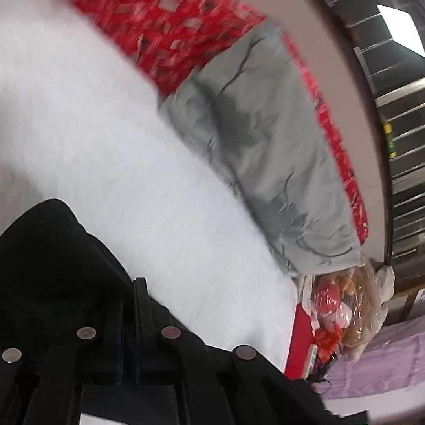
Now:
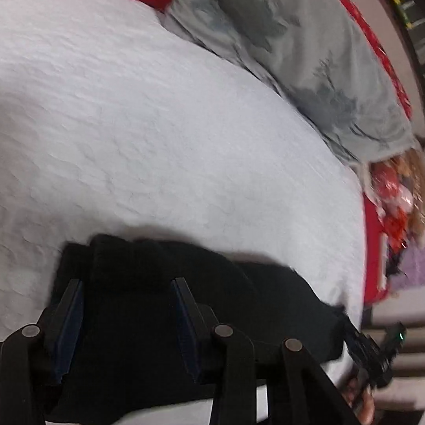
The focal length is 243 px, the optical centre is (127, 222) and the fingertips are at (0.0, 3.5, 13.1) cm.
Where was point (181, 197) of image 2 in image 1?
[112, 247]
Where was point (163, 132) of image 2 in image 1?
[116, 195]
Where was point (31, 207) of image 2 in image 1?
[0, 205]
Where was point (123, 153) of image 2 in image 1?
[78, 198]
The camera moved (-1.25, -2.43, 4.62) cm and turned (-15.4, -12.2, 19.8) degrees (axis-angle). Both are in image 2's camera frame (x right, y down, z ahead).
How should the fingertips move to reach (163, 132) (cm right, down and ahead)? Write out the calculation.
Same point in image 1: (116, 195)
Lens distortion: too large to triangulate
Estimated depth ≈ 21.1 cm
Right of the camera ≈ 3.3 cm
Down from the camera ≈ -8.3 cm
Offset = (right, down, depth) - fingertips = (3.3, -8.3, 21.1) - (0.0, 3.5, 13.1) = (3.3, -11.8, 8.0) cm
Between the fingers? no
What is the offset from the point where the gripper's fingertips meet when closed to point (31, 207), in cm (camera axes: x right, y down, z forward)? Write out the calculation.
Same point in image 1: (0, 205)
Lens distortion: too large to triangulate
Estimated depth ≈ 15.6 cm
Right of the camera ≈ -6.5 cm
Down from the camera ≈ -1.0 cm
Offset = (right, down, depth) - fingertips = (-6.5, -1.0, 15.6) - (0.0, 3.5, 13.1) = (-6.5, -4.5, 2.5) cm
Between the fingers? no
